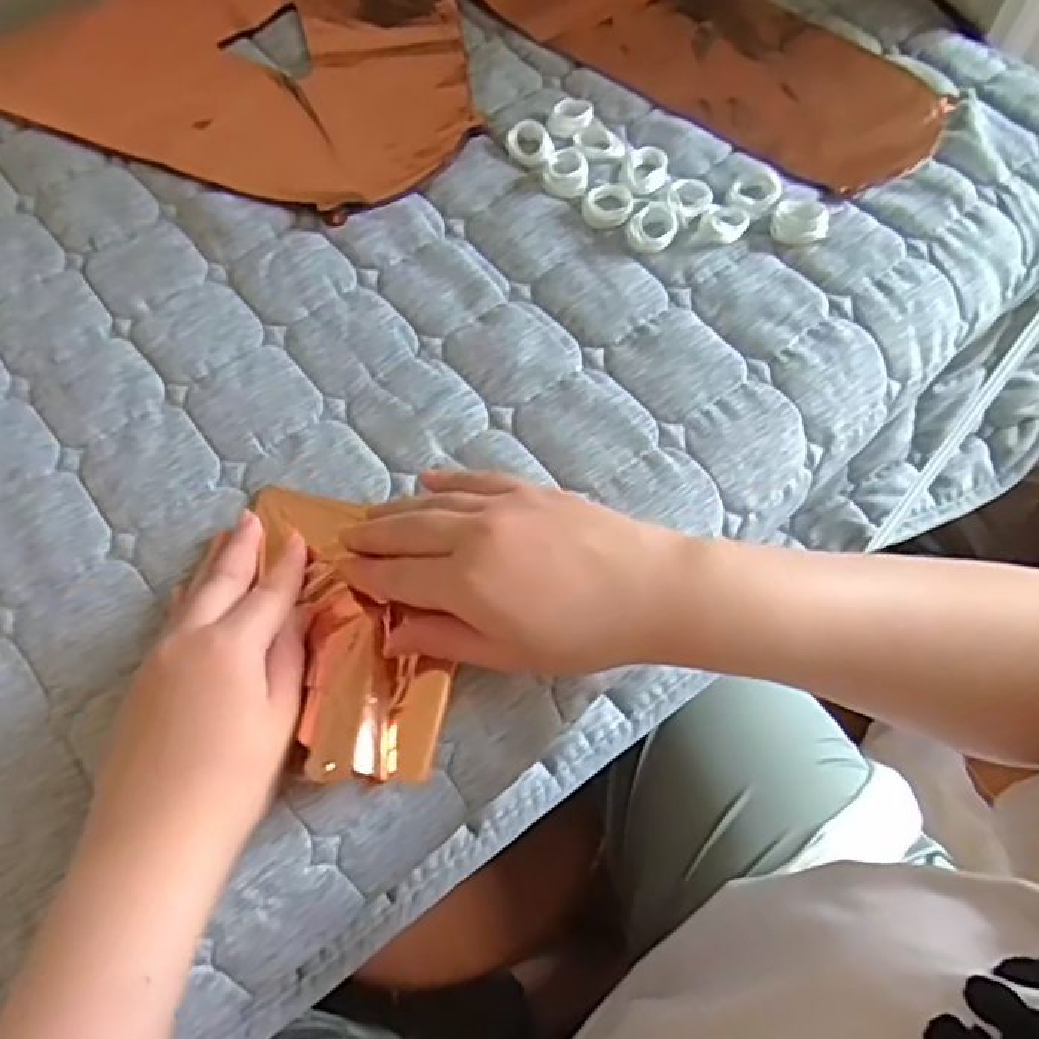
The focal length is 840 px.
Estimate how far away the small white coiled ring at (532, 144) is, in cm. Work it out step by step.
Edges: (512, 126), (546, 161)
Physical size ≈ 3.1 cm
Size in pixels = √((546 - 512)² + (161 - 126)²) = 49 px
Distance = focal length × physical size / size in pixels = 840 × 3.1 / 49 = 53.1 cm
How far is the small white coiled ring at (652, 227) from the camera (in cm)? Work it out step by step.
Edges: (625, 227), (679, 227)
Physical size ≈ 3.2 cm
Size in pixels = 679 - 625 = 54 px
Distance = focal length × physical size / size in pixels = 840 × 3.2 / 54 = 49.8 cm
